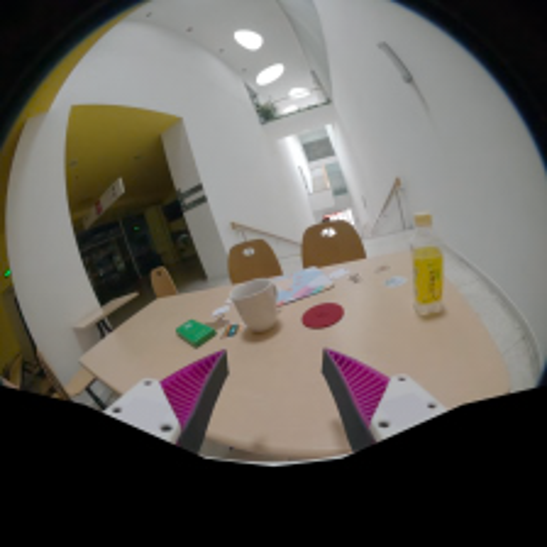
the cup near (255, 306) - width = 79 millimetres
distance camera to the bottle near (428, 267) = 270 millimetres
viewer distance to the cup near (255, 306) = 417 millimetres
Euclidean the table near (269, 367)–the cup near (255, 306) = 127 millimetres
